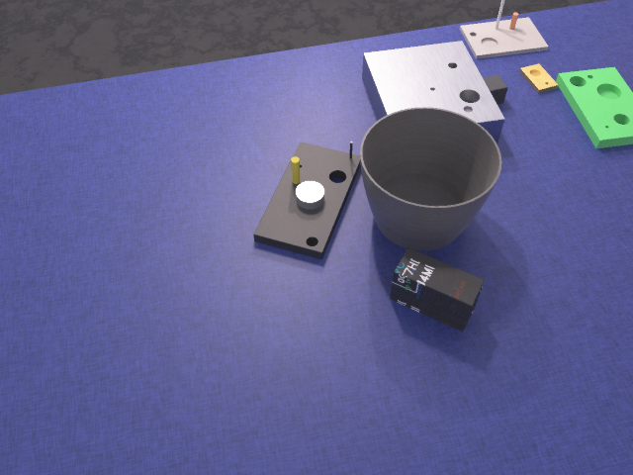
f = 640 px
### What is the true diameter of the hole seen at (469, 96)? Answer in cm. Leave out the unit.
3.4

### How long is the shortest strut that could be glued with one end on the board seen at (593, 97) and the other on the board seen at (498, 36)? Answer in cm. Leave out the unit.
9.0

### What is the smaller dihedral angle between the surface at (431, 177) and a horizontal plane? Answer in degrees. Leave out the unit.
72

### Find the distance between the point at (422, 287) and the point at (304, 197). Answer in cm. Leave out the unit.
23.6

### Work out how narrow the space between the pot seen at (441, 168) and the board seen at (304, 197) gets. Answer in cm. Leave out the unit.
3.8

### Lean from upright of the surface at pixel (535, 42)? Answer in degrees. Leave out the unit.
90

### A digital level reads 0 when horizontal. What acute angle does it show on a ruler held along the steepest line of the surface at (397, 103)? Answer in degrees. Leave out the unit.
0

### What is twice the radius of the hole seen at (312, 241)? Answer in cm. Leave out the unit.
1.8

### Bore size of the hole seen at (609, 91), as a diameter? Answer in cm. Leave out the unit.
4.1

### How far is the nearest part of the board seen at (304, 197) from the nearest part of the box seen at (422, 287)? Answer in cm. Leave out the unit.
11.3

